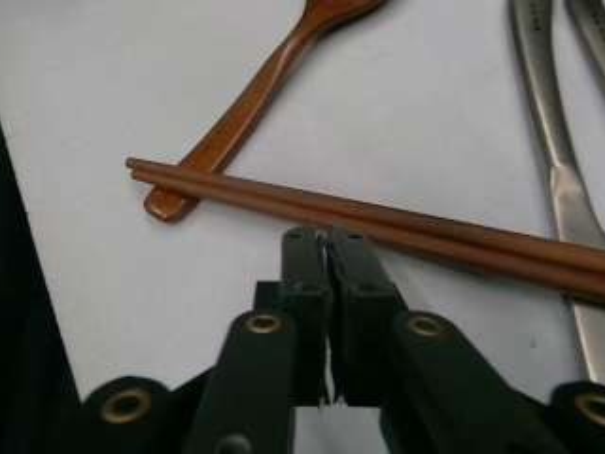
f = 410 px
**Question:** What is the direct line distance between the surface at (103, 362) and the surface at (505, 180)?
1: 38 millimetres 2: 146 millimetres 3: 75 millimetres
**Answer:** 2

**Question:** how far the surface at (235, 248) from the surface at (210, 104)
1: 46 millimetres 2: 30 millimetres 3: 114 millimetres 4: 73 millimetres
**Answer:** 4

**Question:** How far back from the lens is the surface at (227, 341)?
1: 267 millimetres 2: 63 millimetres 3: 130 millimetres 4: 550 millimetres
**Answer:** 2

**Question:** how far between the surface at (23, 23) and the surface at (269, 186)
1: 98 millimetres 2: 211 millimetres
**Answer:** 2

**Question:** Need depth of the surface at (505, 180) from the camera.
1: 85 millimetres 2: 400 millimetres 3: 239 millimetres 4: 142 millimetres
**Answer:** 4

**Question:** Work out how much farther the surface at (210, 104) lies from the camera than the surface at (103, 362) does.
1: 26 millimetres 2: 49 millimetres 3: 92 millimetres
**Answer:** 2

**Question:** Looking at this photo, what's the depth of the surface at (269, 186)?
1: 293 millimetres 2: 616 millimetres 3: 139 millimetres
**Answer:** 3

